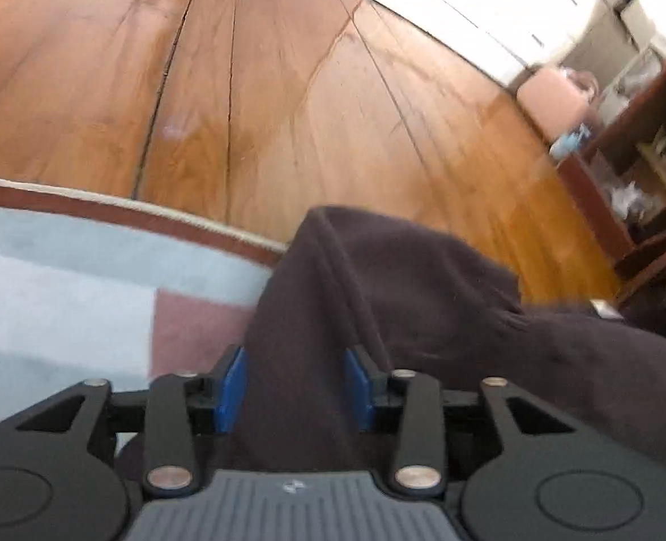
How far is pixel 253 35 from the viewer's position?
39.0cm

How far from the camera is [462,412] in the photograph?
0.308 feet

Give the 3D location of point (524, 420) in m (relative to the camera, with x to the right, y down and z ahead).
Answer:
(0.045, 0.035, 0.087)

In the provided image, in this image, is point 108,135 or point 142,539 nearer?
point 142,539

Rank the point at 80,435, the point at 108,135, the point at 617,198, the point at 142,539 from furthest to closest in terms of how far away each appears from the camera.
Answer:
the point at 617,198 → the point at 108,135 → the point at 80,435 → the point at 142,539

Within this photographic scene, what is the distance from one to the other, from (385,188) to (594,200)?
37.82 inches

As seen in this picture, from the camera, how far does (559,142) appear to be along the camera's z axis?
1207 mm

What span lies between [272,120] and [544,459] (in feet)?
1.093

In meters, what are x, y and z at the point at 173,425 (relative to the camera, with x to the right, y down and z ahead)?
(-0.031, 0.031, 0.076)

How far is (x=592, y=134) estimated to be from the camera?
1143 mm

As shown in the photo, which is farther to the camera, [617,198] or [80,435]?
[617,198]

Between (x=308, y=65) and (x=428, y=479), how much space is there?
0.451 metres

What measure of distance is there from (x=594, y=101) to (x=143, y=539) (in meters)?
1.596

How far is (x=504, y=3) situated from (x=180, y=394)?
1.572 metres

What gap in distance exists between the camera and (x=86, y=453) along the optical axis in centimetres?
6.0

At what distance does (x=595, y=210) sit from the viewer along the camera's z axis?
103.7cm

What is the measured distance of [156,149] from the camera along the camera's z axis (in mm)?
250

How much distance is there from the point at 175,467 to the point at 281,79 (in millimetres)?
389

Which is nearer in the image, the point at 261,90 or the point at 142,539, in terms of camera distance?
the point at 142,539

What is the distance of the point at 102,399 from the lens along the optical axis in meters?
0.082

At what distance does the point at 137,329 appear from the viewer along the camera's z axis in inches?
7.32

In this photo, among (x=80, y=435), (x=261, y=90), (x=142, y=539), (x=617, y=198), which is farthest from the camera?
(x=617, y=198)

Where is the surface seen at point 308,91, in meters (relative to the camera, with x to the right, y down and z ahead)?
(-0.021, -0.181, 0.402)
